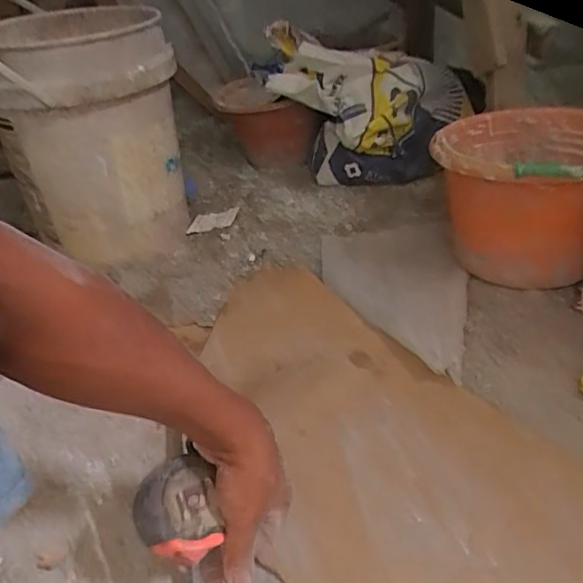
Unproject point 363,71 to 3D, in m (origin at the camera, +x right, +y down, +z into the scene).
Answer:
(0.124, -0.381, 0.959)

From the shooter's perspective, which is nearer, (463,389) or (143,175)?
(463,389)

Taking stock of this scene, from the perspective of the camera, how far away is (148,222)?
2.989 ft

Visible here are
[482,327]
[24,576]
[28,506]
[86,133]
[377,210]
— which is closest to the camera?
[24,576]

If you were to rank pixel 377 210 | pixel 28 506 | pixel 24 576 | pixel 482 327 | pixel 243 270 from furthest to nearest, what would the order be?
1. pixel 377 210
2. pixel 243 270
3. pixel 482 327
4. pixel 28 506
5. pixel 24 576

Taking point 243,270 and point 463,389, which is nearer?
point 463,389

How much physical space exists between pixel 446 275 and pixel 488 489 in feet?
1.088

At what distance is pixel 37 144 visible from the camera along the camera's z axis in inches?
31.25

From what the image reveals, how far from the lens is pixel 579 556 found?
46.8 centimetres

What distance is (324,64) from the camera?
0.944 metres

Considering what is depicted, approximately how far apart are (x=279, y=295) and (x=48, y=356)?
49.0 cm

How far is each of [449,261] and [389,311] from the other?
0.526ft

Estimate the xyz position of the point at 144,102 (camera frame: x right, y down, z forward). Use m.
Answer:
(-0.214, -0.275, 0.809)

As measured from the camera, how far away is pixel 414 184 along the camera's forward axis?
3.474 ft

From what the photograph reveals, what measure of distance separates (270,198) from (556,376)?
0.648m

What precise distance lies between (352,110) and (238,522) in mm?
727

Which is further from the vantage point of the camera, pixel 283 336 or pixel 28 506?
pixel 283 336

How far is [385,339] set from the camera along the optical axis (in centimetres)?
68.6

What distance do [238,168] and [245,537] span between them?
3.120ft

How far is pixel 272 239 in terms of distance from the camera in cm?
97.4

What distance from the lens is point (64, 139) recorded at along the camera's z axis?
0.794 metres

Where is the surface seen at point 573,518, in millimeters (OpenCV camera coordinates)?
(251, 202, 494)

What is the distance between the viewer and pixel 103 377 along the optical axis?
0.345 meters
